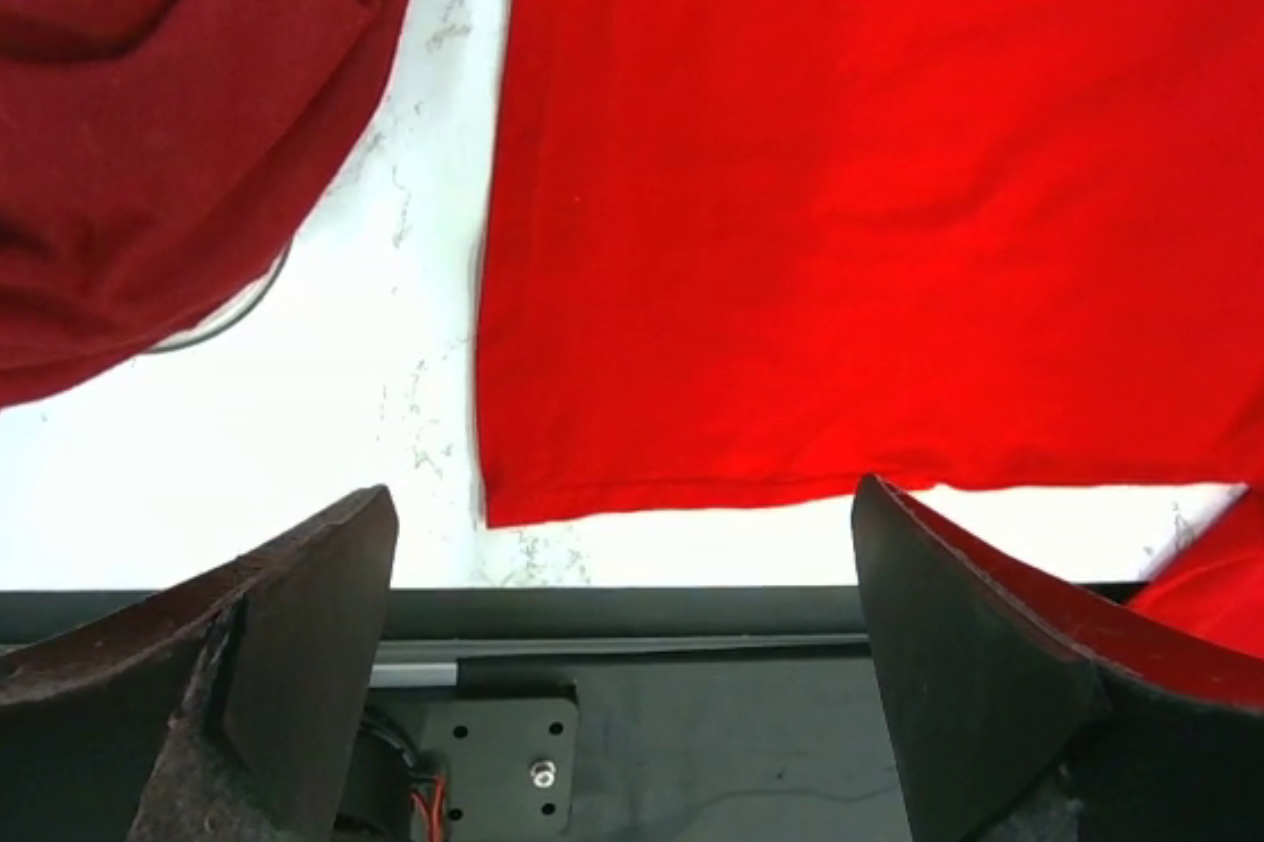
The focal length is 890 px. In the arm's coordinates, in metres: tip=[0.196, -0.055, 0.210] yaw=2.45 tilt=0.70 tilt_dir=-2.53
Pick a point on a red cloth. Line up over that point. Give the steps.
Red cloth: at (146, 32)
Going straight down, the gripper lands at: (516, 333)
Error right in the picture ≈ -0.081 m
Error up in the picture ≈ 0.082 m
Picture right, in the arm's axes = (cos(yaw), sin(yaw)) = (cos(2.45), sin(2.45)) = (-0.770, 0.638)
Picture up, in the arm's axes = (-sin(yaw), cos(yaw)) = (-0.638, -0.770)
Move = error right × picture right + error up × picture up = -0.081 × (-0.770, 0.638) + 0.082 × (-0.638, -0.770) = (0.010, -0.115) m
New position = tip + move = (0.196, -0.055) + (0.010, -0.115) = (0.206, -0.170) m
Distance to move = √(0.010² + (-0.115)²) = 0.115 m
Lined up before the move (within 0.02 m)? 0.115 ≥ 0.02, so no
